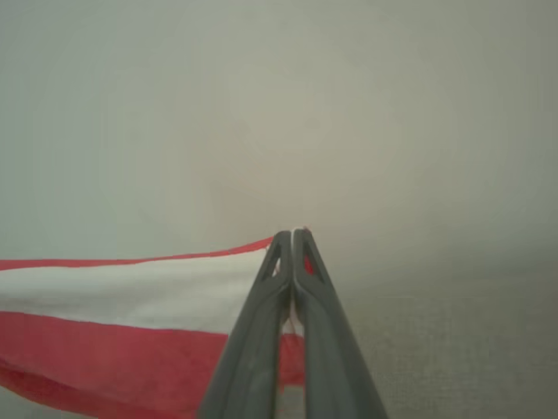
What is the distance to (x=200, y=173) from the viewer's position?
1.543 feet

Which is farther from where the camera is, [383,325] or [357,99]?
[357,99]

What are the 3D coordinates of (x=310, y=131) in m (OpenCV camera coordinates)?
(0.042, -0.103, 0.383)

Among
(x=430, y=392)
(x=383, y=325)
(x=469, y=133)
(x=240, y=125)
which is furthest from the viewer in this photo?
(x=240, y=125)

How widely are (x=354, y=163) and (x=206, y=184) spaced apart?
0.239 meters

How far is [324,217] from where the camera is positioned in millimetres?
430

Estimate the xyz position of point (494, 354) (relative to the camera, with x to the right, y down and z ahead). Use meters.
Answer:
(0.158, 0.106, 0.185)

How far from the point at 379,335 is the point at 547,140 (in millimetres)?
290

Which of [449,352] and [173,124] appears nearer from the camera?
[449,352]

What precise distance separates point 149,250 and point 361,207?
0.431 m

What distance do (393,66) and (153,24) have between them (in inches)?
11.78

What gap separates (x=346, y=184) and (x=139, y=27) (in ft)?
1.099

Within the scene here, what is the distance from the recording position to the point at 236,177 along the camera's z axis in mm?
451

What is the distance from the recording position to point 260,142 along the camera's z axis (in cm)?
41.3

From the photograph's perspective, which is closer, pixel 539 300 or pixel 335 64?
pixel 539 300

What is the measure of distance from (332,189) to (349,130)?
8.4cm

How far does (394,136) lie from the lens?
350mm

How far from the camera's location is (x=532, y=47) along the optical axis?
26.8cm

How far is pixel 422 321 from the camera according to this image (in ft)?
0.793

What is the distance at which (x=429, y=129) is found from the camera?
1.093 ft

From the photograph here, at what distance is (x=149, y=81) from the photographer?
1.388ft

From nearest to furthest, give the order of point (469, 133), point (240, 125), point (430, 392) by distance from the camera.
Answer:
point (430, 392)
point (469, 133)
point (240, 125)

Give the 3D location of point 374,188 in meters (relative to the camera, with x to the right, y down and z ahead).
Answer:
(0.131, -0.029, 0.386)
